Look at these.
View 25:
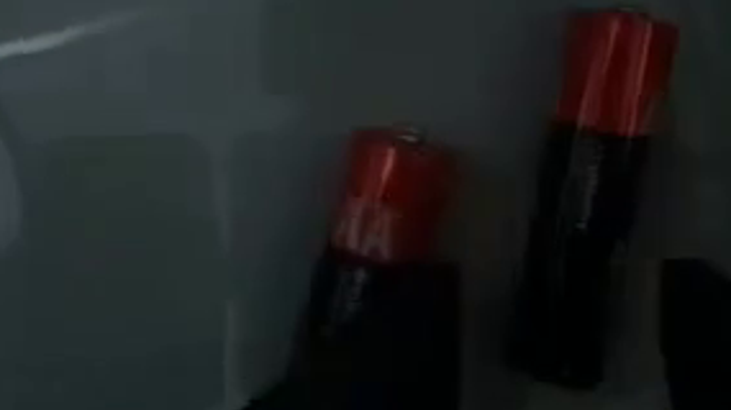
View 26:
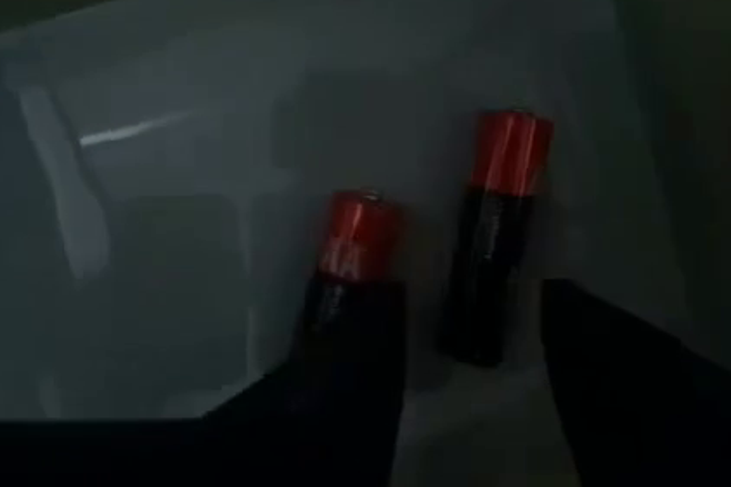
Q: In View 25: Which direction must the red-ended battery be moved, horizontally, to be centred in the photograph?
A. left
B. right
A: A
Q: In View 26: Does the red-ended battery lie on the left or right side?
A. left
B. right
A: B
